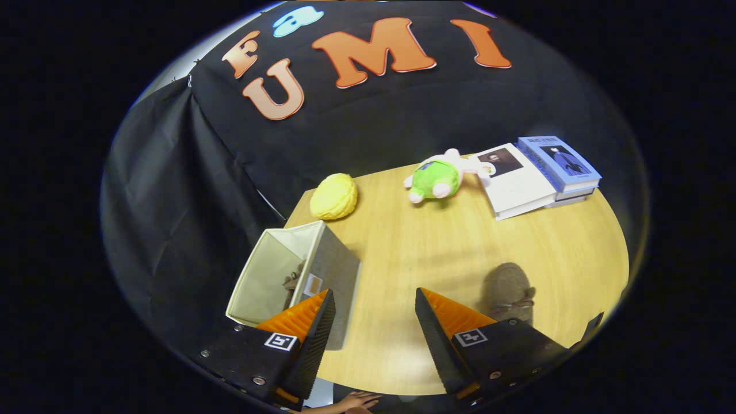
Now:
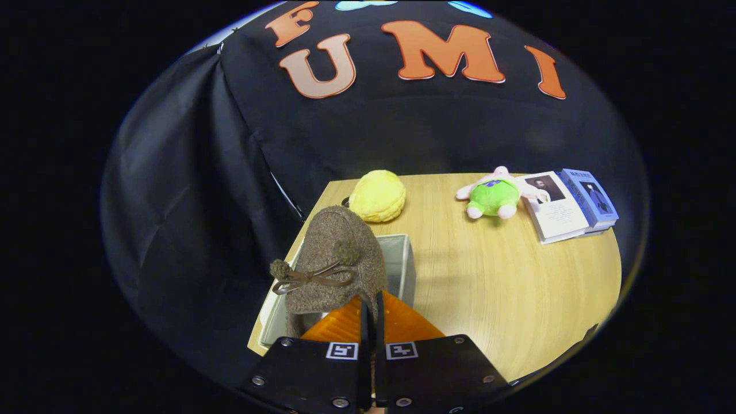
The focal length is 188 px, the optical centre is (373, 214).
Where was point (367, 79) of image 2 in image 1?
[313, 96]
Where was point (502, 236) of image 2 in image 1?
[449, 217]
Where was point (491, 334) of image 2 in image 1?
hidden
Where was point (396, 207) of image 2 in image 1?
[345, 203]
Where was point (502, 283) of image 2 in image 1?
[446, 266]
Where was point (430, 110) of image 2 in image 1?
[373, 111]
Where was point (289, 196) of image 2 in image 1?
[277, 209]
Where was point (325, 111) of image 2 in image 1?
[289, 129]
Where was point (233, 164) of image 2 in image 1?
[223, 185]
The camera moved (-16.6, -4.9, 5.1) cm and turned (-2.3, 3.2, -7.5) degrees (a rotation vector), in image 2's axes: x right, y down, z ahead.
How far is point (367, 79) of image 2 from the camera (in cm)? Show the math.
Match in image 1: (313, 96)
Lens distortion: too large to triangulate
Depth ≈ 46.6 cm
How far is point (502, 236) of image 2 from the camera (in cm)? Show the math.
Match in image 1: (449, 217)
Lens distortion: too large to triangulate
Depth ≈ 39.7 cm
